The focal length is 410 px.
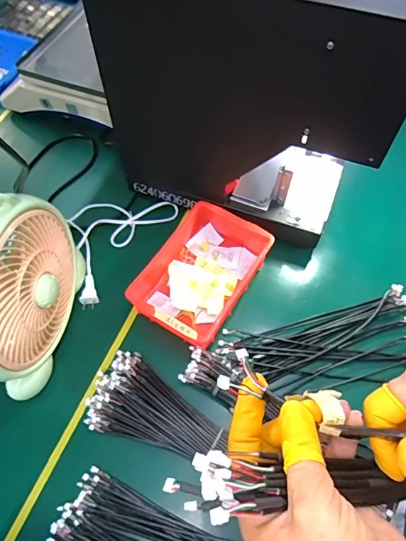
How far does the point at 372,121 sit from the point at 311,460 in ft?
1.135

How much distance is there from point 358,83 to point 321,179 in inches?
8.48

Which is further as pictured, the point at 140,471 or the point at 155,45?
the point at 140,471

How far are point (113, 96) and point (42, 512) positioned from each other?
50.4 centimetres

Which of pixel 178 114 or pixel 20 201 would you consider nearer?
pixel 20 201

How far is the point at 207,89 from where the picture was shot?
459 mm

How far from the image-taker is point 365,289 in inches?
24.84

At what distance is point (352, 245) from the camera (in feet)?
2.148

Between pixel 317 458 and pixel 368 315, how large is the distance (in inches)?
16.84

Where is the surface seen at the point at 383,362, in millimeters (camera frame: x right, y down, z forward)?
(247, 126, 561)

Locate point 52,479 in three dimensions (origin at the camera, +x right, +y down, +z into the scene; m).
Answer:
(-0.178, 0.248, 0.485)

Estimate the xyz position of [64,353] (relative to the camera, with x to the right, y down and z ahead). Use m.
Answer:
(-0.194, 0.117, 0.575)

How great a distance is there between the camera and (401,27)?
1.086 ft

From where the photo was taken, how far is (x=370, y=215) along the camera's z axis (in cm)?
67.3

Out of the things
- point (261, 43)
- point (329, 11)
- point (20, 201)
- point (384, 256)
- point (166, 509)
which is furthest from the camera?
point (384, 256)

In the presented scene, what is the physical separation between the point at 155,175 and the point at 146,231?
0.316 feet

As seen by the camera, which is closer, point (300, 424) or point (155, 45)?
point (300, 424)

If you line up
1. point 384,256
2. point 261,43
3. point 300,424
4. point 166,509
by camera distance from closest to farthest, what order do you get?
1. point 300,424
2. point 261,43
3. point 166,509
4. point 384,256

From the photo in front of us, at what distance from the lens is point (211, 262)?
2.062 ft

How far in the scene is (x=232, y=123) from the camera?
484mm

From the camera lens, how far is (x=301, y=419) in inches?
8.47

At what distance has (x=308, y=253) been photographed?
2.083ft

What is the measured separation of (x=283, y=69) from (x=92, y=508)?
521 millimetres
